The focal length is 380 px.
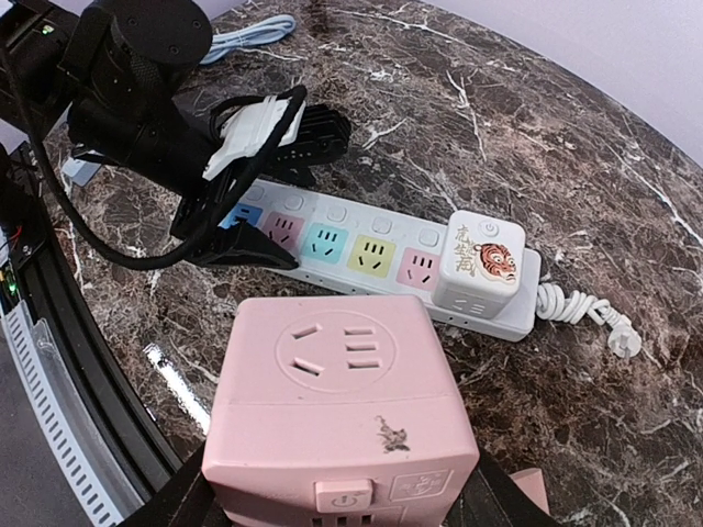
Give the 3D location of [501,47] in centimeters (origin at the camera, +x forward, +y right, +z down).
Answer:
(48.6, 25.1, -33.9)

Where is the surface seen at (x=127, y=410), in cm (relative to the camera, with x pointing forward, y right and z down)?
(29.6, -19.9, 13.6)

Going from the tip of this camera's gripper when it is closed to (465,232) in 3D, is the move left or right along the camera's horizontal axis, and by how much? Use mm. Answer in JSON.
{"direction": "right", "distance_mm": 84}

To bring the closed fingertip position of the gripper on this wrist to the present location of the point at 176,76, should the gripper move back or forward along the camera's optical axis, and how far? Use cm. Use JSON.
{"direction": "forward", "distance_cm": 7.0}

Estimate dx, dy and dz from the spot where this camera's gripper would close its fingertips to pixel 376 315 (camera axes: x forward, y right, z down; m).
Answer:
(0.013, 0.010, -0.037)

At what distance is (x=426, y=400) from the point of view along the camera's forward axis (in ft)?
0.262

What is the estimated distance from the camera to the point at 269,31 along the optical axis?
0.501 m

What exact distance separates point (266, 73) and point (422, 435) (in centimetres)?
53.2

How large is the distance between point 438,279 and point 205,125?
19.4 centimetres

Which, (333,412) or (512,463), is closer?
(333,412)

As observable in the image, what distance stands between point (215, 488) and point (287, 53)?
0.574 m

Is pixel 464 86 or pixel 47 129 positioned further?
pixel 464 86

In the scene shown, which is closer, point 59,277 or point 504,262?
point 504,262

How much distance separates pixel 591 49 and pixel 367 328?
1.976 ft

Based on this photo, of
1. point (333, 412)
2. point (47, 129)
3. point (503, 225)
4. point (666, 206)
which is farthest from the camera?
point (666, 206)

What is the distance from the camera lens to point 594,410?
263 mm

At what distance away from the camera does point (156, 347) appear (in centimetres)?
32.0

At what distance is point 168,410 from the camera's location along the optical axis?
29.3 cm

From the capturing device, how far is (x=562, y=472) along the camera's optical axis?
0.244m

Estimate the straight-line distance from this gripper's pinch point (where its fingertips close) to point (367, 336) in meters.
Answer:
0.034

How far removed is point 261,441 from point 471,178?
365mm

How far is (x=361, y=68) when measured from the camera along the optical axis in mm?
472

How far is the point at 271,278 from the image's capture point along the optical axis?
343 millimetres

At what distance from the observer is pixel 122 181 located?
1.374 feet

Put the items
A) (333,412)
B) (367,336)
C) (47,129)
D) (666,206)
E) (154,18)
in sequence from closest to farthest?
(333,412) < (367,336) < (154,18) < (47,129) < (666,206)

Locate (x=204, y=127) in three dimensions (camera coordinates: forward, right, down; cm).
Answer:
(24.2, -9.6, -9.6)

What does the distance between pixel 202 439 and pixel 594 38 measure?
0.707m
